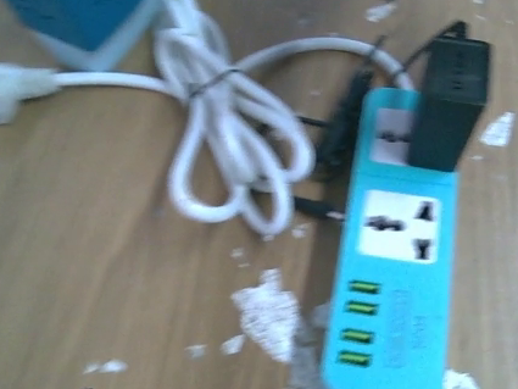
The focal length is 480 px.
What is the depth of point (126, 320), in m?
0.24
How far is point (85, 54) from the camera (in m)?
0.28
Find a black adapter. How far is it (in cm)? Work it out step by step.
Pixel: (455, 83)
Endpoints: (438, 169), (464, 36)
Span in the image = sqrt((464 - 438)**2 + (169 - 36)**2) = 136 px
Physical span ~ 5.7 cm
Depth = focal length * physical span / span in the image = 480 * 5.7 / 136 = 20.1 cm
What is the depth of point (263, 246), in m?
0.25
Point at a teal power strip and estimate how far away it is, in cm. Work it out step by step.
Pixel: (388, 335)
Endpoints: (342, 241), (453, 257)
Span in the image = sqrt((453 - 342)**2 + (257 - 241)**2) = 112 px
Physical span ~ 4.9 cm
Depth = focal length * physical span / span in the image = 480 * 4.9 / 112 = 21.0 cm
